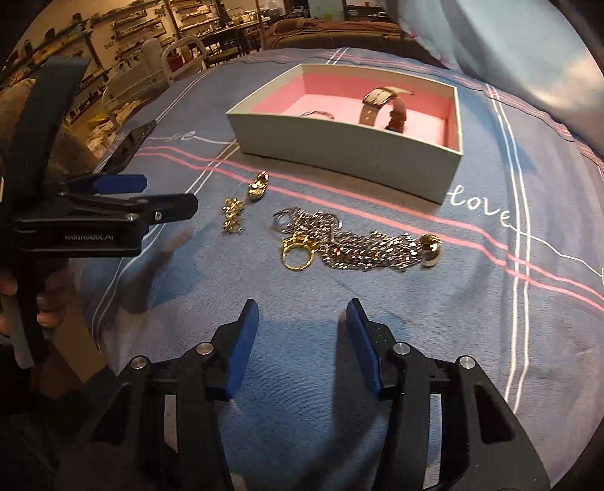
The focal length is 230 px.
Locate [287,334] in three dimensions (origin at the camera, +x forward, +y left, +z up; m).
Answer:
(0.124, 0.008, -0.051)

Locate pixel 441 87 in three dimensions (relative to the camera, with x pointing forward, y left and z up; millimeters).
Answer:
(178, -155, 174)

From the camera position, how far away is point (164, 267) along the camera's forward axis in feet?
0.527

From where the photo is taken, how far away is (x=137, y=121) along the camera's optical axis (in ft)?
1.219

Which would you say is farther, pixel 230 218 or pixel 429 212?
pixel 230 218

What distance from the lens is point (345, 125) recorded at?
0.142 metres

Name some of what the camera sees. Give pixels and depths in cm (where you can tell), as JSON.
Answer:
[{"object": "gold ring", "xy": [297, 254]}, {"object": "gold ball", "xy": [431, 251], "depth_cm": 13.2}, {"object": "tangled silver chain", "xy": [355, 244]}]

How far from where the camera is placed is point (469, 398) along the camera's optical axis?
0.045 metres

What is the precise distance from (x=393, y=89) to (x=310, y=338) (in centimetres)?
19.6

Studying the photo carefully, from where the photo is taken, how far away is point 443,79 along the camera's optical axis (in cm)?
25.9

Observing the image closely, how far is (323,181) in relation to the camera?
0.184 metres

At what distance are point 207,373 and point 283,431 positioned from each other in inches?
2.53

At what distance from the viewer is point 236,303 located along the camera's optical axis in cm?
13.9

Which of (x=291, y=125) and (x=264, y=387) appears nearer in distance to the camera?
(x=264, y=387)

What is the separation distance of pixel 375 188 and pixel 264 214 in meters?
0.089

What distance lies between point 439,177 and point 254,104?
7.51 inches

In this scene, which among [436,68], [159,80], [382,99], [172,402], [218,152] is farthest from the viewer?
[159,80]

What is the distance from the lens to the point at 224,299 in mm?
141
